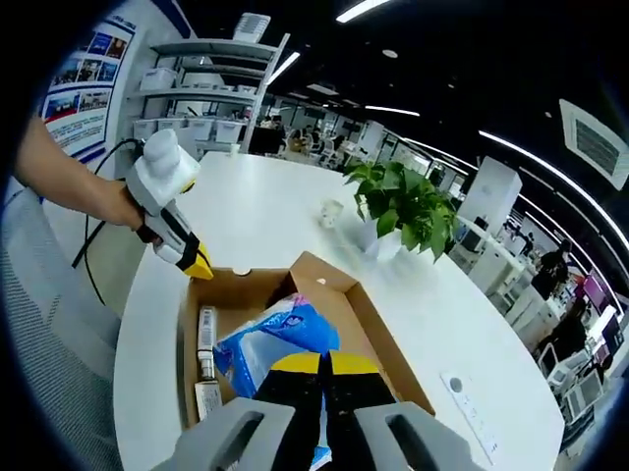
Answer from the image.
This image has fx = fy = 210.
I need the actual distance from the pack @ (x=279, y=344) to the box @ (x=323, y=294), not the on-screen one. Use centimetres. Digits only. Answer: 23.7
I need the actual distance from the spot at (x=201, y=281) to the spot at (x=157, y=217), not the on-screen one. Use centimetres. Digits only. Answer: 12.2
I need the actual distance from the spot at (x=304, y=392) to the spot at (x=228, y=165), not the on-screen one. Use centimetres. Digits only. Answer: 117.5
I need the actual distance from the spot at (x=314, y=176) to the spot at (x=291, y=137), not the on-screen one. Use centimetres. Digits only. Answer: 532.7
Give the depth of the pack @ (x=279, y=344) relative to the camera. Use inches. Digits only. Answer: 4.5
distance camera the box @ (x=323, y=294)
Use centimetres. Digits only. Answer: 34.8
